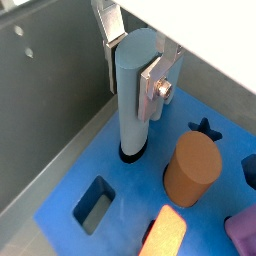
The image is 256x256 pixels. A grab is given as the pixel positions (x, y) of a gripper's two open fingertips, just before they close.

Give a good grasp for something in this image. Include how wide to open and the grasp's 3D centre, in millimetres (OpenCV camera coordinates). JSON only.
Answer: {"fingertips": [[163, 150], [215, 202]], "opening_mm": 62, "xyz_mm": [65, 36, 162]}

